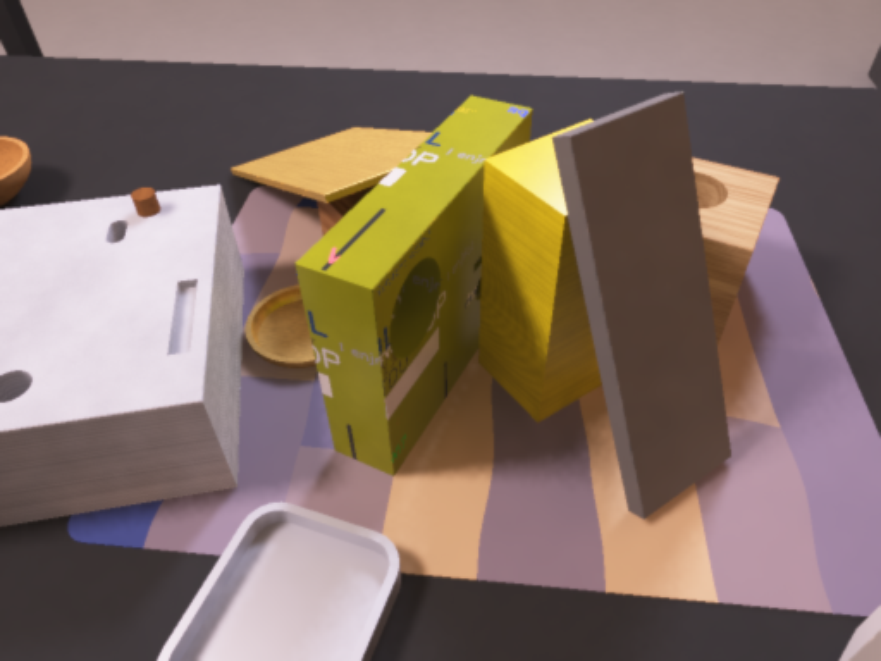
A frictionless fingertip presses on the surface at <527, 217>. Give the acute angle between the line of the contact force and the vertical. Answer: 90 degrees
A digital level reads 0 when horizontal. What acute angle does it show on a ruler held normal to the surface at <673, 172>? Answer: 26 degrees
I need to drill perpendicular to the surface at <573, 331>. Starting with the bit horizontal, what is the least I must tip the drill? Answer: 0 degrees
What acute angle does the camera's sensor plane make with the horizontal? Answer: 46 degrees
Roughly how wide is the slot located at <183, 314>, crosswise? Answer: 1.1 cm
